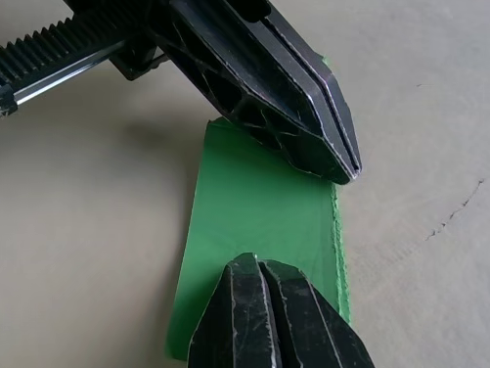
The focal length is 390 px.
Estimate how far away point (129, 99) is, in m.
0.15
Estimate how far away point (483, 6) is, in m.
0.17
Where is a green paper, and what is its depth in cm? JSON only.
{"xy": [258, 206], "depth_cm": 11.8}
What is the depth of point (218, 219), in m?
0.12
